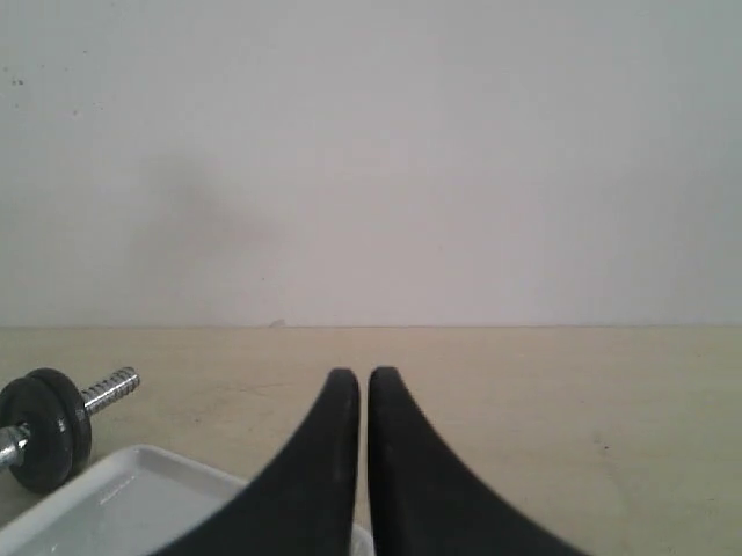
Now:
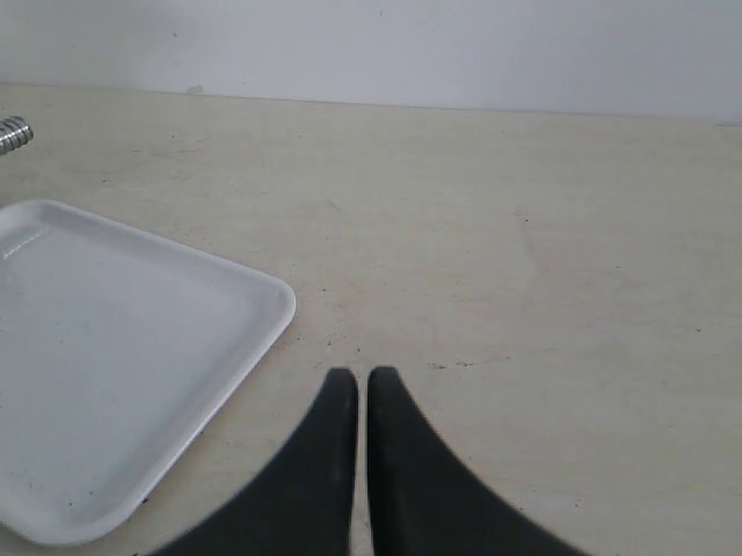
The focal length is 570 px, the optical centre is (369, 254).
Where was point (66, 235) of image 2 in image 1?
[160, 481]
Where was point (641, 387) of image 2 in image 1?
out of view
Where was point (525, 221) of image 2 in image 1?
[605, 449]
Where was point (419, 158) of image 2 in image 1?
[487, 381]
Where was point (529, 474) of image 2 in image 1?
out of view
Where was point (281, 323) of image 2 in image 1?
out of view
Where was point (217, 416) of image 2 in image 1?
out of view
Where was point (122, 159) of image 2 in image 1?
[212, 397]
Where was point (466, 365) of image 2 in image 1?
out of view
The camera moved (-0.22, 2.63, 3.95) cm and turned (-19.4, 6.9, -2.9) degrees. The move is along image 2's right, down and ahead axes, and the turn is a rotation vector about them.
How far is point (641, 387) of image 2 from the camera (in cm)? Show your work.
Same point in image 1: out of view, so can't triangulate
Depth: about 34.6 cm
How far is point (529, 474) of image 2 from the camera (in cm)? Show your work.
Same point in image 1: out of view, so can't triangulate
Depth: about 29.5 cm
